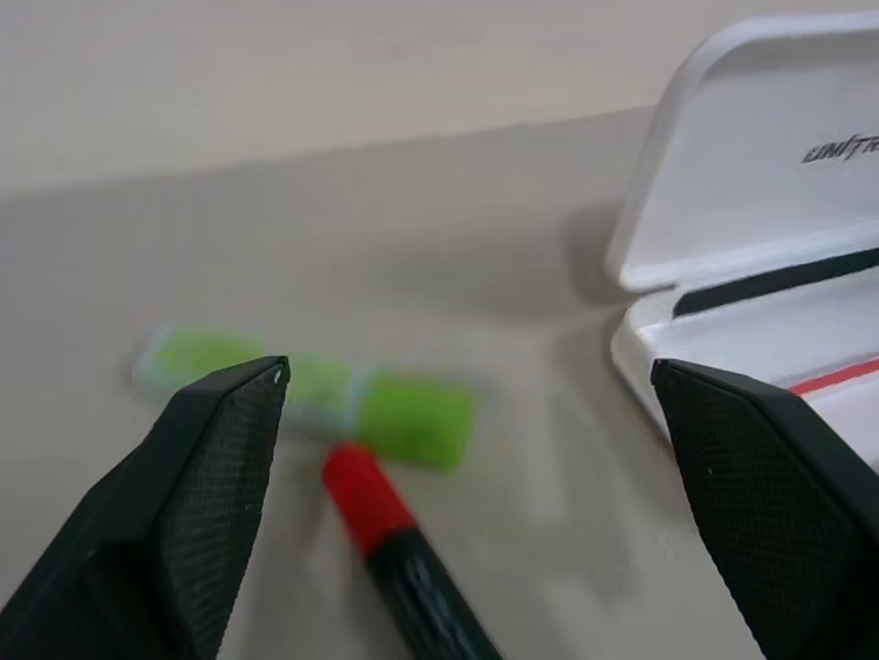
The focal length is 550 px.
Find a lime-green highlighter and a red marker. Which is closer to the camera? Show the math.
Lime-green highlighter: pixel (416, 418), depth ≈ 16.7 cm
Red marker: pixel (434, 619), depth ≈ 12.6 cm
Depths: 12.6 < 16.7
Answer: red marker
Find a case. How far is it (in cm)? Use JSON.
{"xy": [746, 241], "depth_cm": 19.7}
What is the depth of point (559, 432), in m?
0.185
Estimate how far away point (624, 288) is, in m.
0.187
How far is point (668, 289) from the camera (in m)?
0.204
